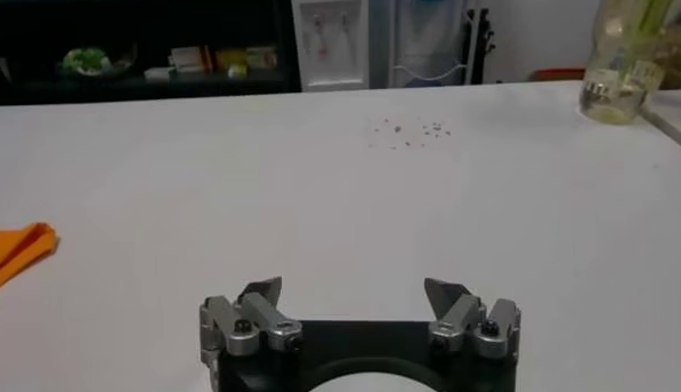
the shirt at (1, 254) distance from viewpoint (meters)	0.36
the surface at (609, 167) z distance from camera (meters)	0.43
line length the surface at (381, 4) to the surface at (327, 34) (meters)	0.42
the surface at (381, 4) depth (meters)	1.76
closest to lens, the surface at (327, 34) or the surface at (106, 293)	surface at (106, 293)
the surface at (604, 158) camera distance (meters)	0.44
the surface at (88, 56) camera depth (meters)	1.73
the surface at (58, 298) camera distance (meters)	0.32
